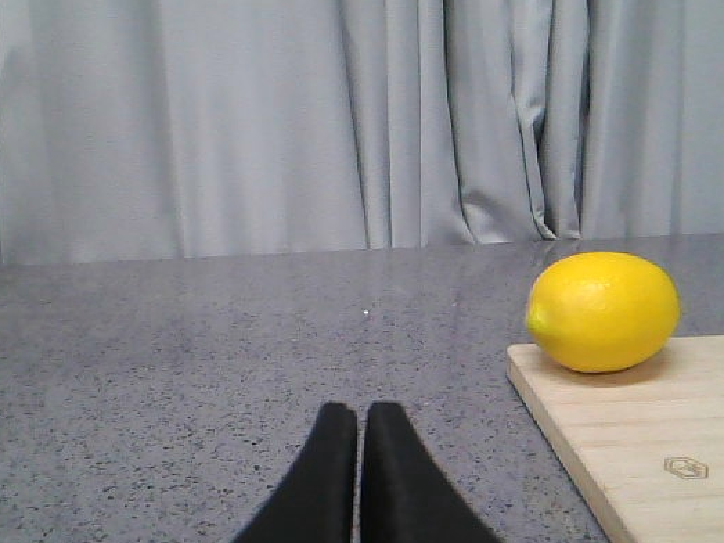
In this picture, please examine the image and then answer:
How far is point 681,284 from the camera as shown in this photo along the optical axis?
0.58m

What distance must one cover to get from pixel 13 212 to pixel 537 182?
1.760ft

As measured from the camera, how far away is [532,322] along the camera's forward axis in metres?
0.36

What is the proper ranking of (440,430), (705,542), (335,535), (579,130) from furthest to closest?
(579,130)
(440,430)
(705,542)
(335,535)

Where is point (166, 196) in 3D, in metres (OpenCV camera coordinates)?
(-0.202, -0.078, 0.706)

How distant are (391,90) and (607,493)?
495mm

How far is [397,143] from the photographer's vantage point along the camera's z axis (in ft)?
2.29

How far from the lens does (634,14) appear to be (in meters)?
0.69

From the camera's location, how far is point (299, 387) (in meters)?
0.41

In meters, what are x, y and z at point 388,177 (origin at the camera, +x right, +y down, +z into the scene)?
(0.028, -0.099, 0.718)

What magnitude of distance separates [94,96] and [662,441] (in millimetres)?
583

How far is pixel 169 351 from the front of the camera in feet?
1.56

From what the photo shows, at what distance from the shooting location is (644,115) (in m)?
0.73

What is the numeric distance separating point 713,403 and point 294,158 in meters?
0.47

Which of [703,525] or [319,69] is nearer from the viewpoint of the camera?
[703,525]

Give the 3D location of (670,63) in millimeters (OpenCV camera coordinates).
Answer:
(324, -219, 719)

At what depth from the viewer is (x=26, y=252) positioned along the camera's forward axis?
70.3 cm

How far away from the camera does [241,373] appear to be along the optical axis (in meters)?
0.44

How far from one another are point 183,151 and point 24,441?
399mm

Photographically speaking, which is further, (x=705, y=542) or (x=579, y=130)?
(x=579, y=130)

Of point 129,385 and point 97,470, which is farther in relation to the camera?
point 129,385

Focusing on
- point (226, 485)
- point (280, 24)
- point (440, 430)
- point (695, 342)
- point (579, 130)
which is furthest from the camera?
point (579, 130)

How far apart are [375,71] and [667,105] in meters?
0.32
